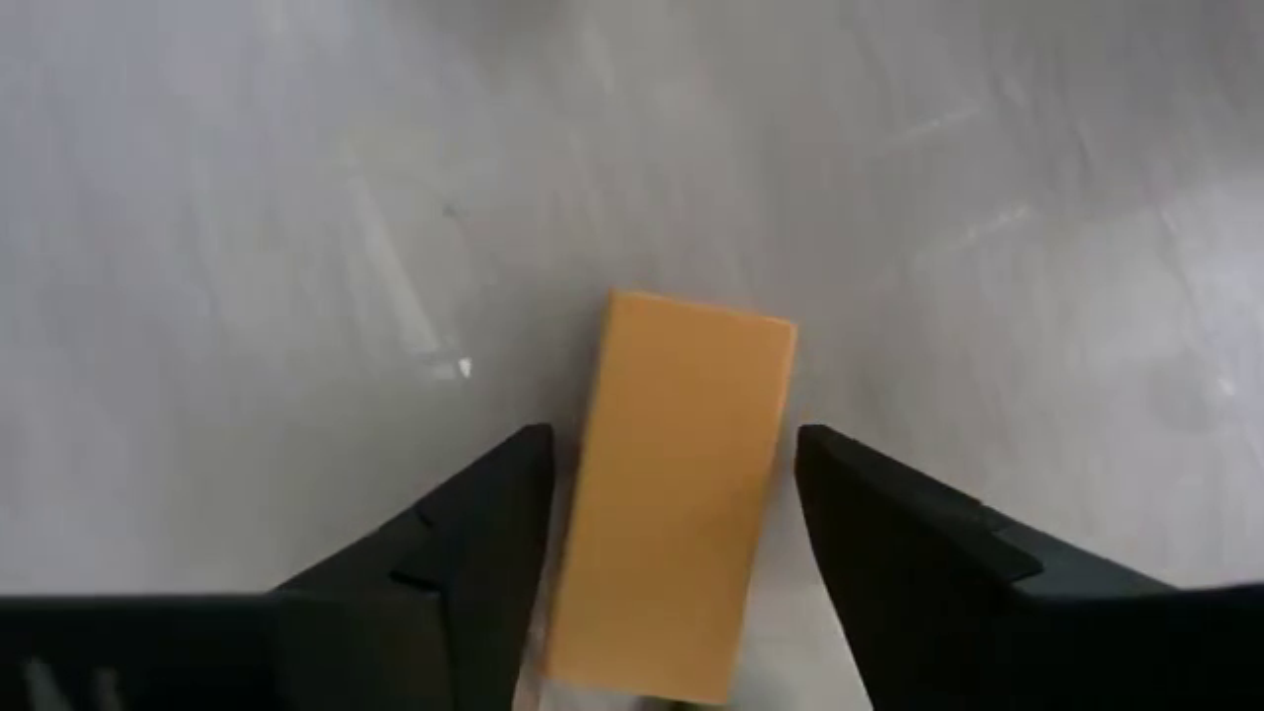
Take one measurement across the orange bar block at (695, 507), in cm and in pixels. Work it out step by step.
Actual span ≈ 2.7 cm
Edges: (578, 484), (762, 521)
Span in pixels = sqrt((762 - 578)^2 + (521 - 484)^2) = 188 px
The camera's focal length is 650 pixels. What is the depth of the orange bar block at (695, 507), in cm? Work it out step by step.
Distance from the camera = focal length * actual span / span in pixels = 650 * 2.7 / 188 = 9.3 cm
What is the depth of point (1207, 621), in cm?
4.2
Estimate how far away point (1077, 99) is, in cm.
11.4
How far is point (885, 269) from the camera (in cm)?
11.3
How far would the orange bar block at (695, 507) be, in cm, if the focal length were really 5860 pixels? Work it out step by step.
Distance from the camera = focal length * actual span / span in pixels = 5860 * 2.7 / 188 = 84.2 cm
